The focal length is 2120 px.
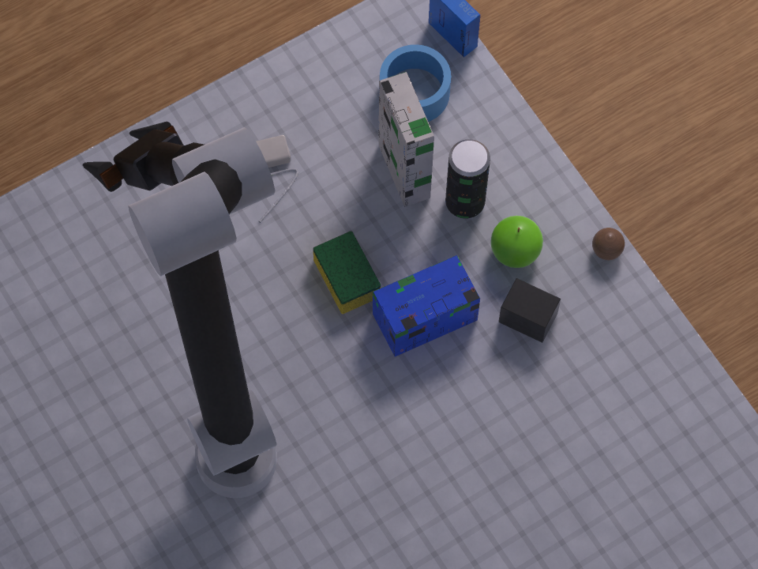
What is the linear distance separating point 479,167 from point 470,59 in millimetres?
268

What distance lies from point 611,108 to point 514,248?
0.913 m

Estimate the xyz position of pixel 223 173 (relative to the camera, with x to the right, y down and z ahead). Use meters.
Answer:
(-0.160, -0.115, 2.192)

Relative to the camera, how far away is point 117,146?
2855 millimetres

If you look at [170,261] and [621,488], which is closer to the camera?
[170,261]

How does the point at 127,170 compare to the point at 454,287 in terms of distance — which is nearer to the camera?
the point at 127,170

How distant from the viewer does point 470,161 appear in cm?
269.9

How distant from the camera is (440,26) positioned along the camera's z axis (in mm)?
2905

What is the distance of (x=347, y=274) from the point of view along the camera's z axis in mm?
2739

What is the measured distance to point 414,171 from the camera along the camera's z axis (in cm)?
273.4

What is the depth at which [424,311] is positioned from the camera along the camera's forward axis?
8.795 ft

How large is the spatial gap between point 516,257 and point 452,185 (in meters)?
0.124

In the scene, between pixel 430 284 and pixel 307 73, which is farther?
pixel 307 73

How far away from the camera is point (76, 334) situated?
274.6cm

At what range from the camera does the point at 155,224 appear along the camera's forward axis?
2093 millimetres

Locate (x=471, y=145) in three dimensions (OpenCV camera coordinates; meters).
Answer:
(0.119, -0.178, 2.708)

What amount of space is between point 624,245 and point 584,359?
6.37 inches
